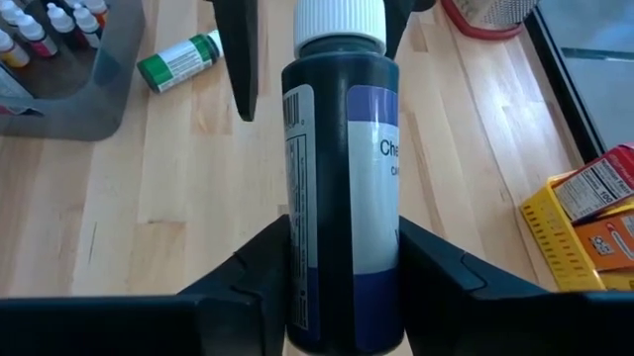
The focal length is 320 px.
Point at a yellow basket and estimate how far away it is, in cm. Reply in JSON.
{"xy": [571, 265], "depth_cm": 32.3}
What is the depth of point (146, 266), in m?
0.285
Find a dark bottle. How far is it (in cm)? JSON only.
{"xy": [340, 80], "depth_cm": 7.9}
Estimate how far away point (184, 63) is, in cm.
33.6
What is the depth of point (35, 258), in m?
0.272
